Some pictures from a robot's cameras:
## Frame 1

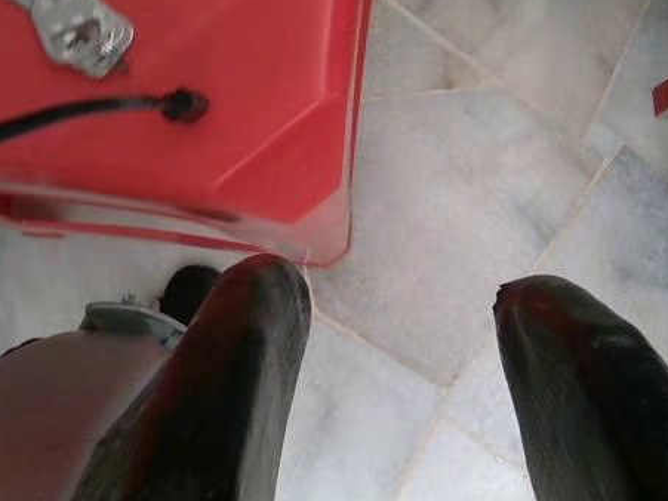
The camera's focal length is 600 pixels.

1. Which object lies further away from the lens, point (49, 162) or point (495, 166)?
point (495, 166)
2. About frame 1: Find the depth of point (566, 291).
8.7 cm
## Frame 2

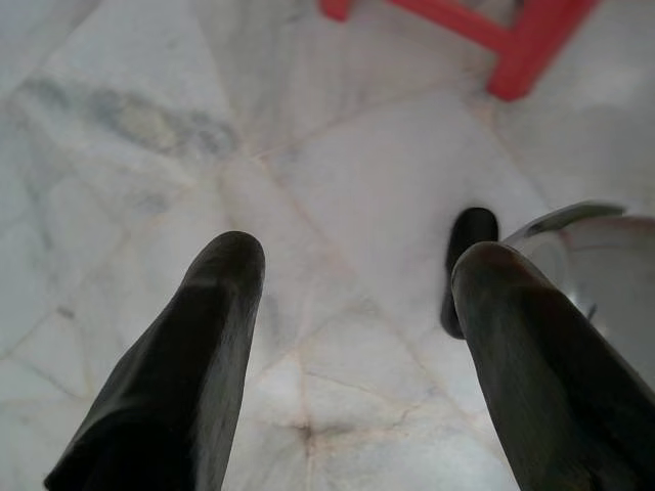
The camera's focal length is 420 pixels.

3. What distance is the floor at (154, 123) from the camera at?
71.5 cm
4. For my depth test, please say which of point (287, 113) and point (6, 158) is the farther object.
point (6, 158)
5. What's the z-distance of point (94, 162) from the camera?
74.6 cm
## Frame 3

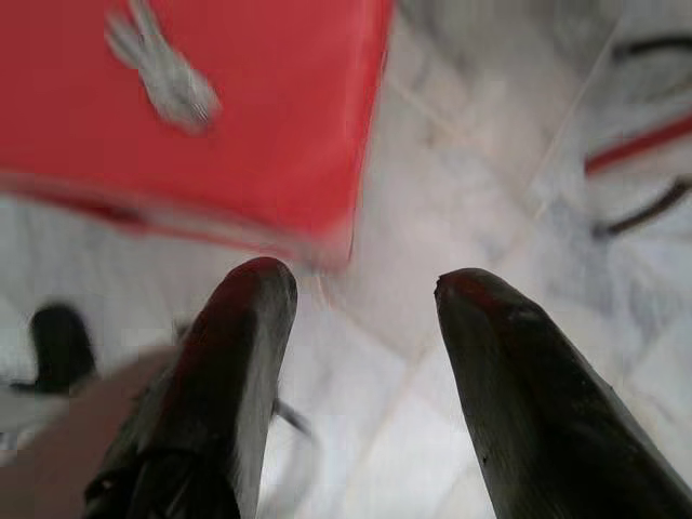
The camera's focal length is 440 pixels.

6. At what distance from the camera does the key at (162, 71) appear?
16.2 cm
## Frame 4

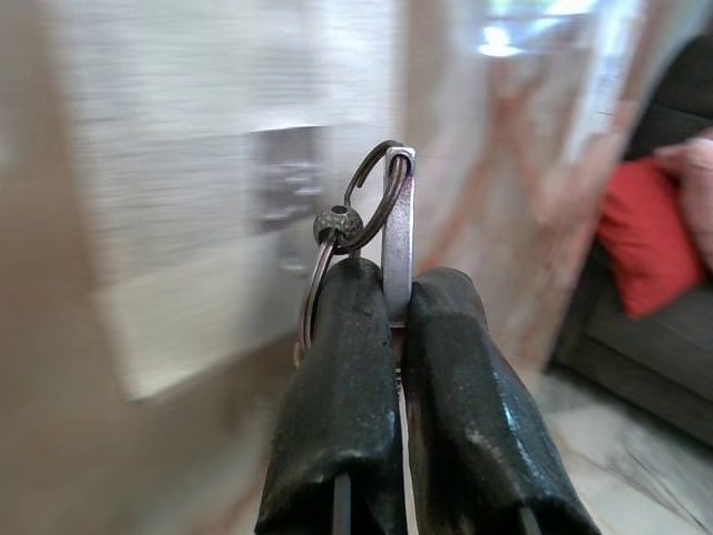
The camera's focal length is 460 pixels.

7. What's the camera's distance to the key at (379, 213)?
9.0 cm
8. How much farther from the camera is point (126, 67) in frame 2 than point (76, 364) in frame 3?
9.8 cm
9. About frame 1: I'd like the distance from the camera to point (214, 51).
18.8 cm
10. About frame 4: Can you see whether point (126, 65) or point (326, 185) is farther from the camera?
point (326, 185)
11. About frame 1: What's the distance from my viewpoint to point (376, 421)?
64.6 cm
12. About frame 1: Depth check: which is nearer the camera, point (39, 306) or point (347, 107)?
point (347, 107)
